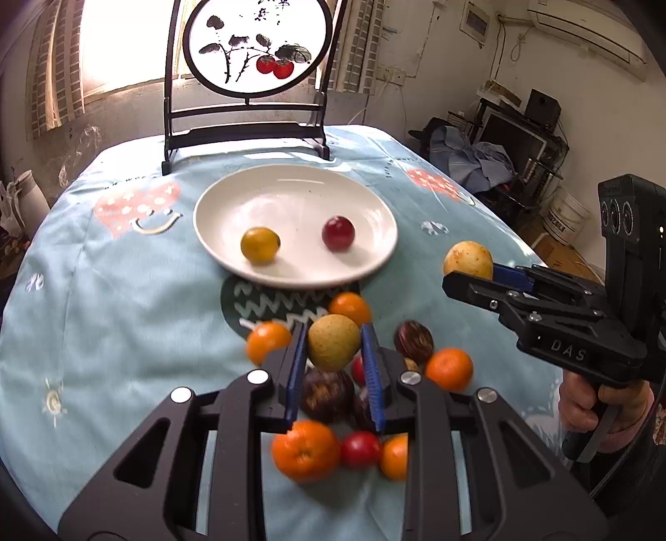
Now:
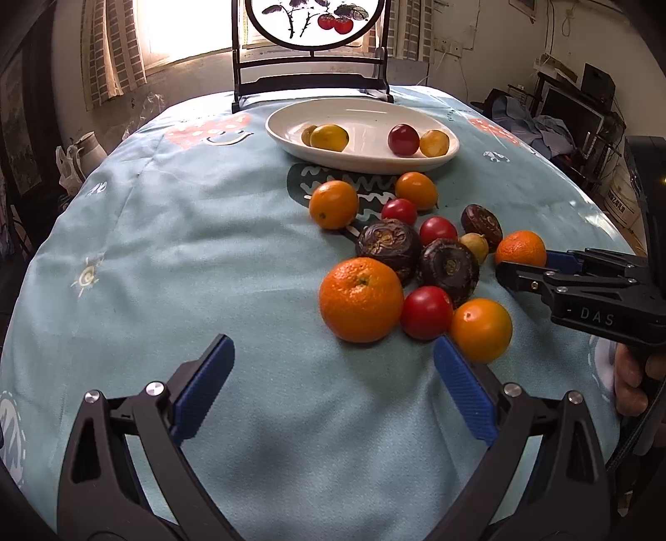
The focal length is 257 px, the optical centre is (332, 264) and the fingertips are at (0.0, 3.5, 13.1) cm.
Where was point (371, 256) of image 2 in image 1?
[309, 414]
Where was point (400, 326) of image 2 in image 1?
[340, 464]
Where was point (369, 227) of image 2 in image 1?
[306, 378]
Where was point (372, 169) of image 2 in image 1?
[305, 288]
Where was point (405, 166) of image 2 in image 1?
[340, 281]
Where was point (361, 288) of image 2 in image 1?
[306, 458]
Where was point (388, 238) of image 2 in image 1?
[324, 392]
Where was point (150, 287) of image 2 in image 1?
[121, 431]
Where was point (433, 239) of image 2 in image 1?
[364, 384]
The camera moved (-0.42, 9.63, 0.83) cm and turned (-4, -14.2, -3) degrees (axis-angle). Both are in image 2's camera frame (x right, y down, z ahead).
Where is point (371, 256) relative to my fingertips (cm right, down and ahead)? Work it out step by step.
In image 1: (309, 414)
Lens distortion: too large to triangulate
Depth by eye ≈ 15.8 cm
Right of the camera = (x - centre x) · depth / focal length = (371 - 332) · 15.8 / 257 = 2.4 cm
Down from the camera = (y - centre y) · depth / focal length = (256 - 264) · 15.8 / 257 = -0.5 cm
Offset = (right, down, depth) - fingertips = (2.4, -0.5, 15.8) - (0.0, 3.5, 13.1) = (2.4, -4.0, 2.7) cm
Between the fingers? no
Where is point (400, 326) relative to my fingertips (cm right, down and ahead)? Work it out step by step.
In image 1: (340, 464)
Lens distortion: too large to triangulate
Depth by eye ≈ 14.5 cm
Right of the camera ≈ 4.0 cm
Down from the camera ≈ 3.7 cm
Offset = (right, down, depth) - fingertips = (4.0, 3.7, 14.5) - (0.0, 3.5, 13.1) = (4.0, 0.2, 1.4) cm
Between the fingers? maybe
